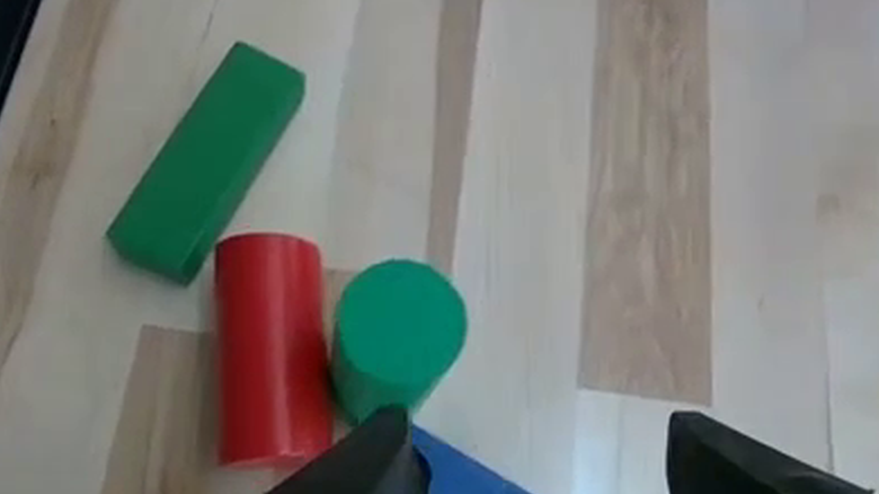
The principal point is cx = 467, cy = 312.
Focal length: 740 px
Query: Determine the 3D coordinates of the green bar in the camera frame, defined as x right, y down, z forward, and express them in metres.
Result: (-0.079, -0.044, 0.213)
